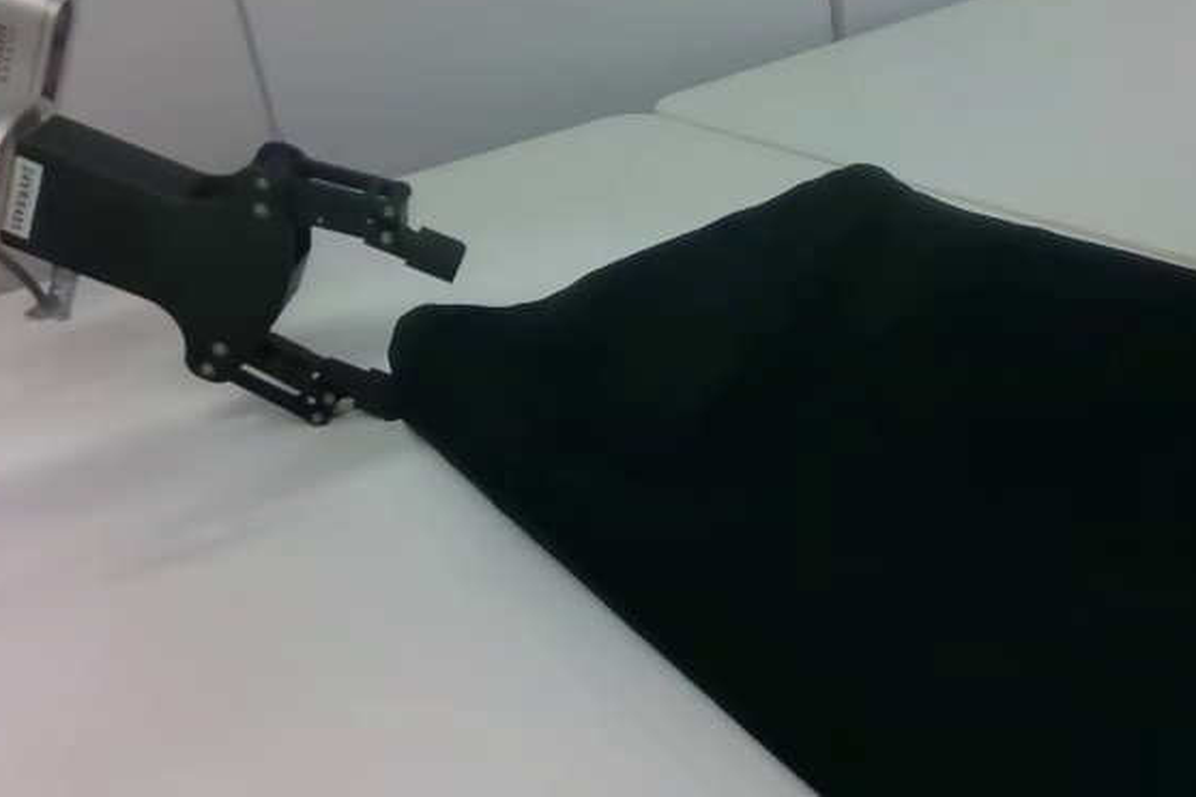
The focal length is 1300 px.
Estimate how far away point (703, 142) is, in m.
0.77
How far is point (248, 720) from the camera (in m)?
0.34
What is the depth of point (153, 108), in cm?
78.4
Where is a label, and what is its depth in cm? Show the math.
Pixel: (26, 183)
Edge pixels: (17, 236), (30, 162)
Span in pixels = √((30 - 17)² + (236 - 162)²) = 75 px
Actual span ≈ 2.6 cm
Depth = focal length · actual span / span in pixels = 1300 · 2.6 / 75 = 45.1 cm
